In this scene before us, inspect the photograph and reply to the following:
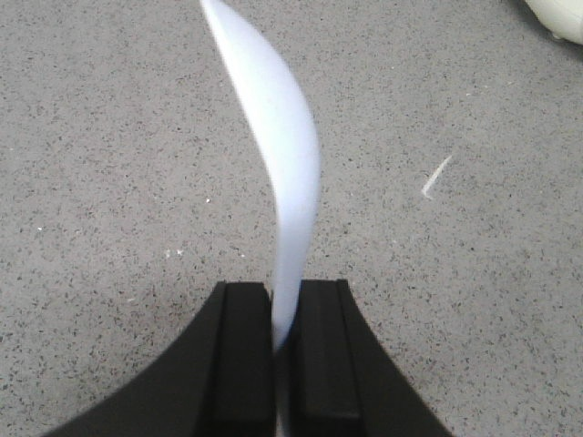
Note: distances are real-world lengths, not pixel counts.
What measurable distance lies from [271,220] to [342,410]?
27.5cm

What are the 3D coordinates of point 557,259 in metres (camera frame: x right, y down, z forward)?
(0.216, 0.045, 0.357)

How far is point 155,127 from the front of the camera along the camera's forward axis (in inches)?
14.73

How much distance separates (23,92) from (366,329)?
0.385m

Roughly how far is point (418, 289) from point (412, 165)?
110mm

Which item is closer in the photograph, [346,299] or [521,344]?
[346,299]

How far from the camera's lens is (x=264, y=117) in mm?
90

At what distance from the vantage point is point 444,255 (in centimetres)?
34.8

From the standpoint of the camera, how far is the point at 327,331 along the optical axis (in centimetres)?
9.0

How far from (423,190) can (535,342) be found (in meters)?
0.136

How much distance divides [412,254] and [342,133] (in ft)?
0.396

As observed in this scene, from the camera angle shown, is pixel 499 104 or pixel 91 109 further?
pixel 499 104

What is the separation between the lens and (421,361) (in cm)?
30.9

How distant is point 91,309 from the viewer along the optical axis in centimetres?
30.2

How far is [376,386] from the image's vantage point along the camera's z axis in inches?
2.97

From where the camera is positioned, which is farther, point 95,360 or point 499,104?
point 499,104

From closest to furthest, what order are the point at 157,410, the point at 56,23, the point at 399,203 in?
the point at 157,410, the point at 399,203, the point at 56,23

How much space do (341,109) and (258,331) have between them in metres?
0.338

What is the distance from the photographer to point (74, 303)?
30.2 cm

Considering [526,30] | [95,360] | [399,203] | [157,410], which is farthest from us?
[526,30]

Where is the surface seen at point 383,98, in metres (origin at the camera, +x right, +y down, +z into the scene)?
(0.094, -0.096, 0.417)

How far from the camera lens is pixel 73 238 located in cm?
32.2

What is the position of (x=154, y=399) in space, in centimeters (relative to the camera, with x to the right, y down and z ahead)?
(-1.9, 2.9, 6.8)
